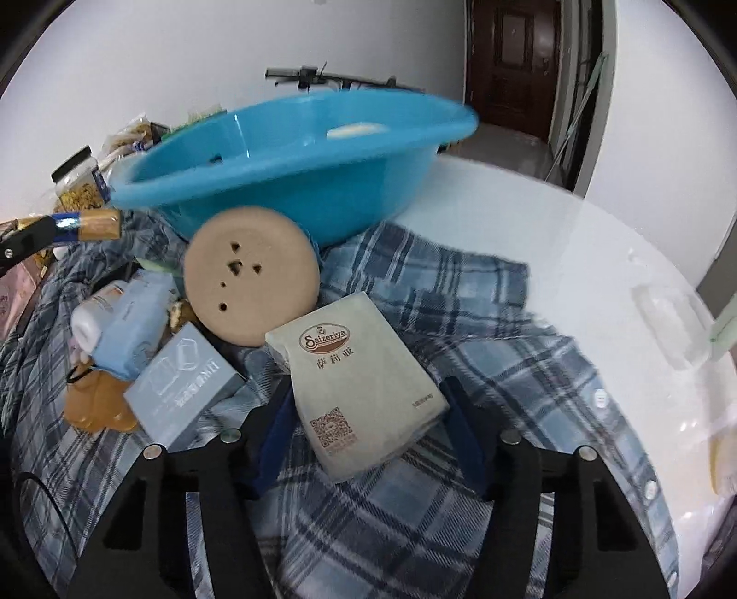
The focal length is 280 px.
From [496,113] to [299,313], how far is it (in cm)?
403.6

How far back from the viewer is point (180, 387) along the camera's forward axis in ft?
0.395

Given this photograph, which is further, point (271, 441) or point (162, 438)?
point (162, 438)

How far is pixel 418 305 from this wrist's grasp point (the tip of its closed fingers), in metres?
0.066

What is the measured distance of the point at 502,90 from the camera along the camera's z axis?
2.476 m

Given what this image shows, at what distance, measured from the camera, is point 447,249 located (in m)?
0.205

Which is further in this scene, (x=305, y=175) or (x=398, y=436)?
(x=305, y=175)

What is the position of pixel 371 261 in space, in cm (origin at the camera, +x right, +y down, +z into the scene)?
(0.3, -3.2, 19.2)

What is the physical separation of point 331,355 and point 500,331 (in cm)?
10.2

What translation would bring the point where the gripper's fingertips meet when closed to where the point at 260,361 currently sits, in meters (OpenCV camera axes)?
(-0.057, -0.009, 0.010)

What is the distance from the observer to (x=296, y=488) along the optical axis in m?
0.108

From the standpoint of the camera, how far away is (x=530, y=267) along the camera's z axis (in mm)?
199

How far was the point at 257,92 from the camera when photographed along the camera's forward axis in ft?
2.455

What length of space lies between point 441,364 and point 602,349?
124 millimetres

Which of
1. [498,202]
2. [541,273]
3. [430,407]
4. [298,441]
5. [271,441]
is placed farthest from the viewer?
[498,202]

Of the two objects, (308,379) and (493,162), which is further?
(493,162)

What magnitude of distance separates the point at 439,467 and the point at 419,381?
1.85 inches

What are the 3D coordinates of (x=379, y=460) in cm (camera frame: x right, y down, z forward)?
(0.4, 5.4, 9.0)

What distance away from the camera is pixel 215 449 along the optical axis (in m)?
0.067

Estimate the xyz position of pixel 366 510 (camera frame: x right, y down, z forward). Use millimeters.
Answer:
(0, 90, 103)

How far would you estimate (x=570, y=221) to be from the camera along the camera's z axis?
0.245m

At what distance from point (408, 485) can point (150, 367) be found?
0.488 ft

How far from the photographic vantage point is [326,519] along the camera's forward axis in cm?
9.9

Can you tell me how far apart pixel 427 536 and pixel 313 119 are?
446mm

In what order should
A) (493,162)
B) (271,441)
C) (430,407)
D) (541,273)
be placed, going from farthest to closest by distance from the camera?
1. (493,162)
2. (541,273)
3. (430,407)
4. (271,441)

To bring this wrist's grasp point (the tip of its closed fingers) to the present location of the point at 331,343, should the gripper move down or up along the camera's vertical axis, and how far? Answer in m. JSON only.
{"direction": "up", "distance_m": 0.022}

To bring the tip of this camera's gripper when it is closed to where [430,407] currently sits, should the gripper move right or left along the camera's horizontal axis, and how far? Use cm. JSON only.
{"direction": "right", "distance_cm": 2.3}
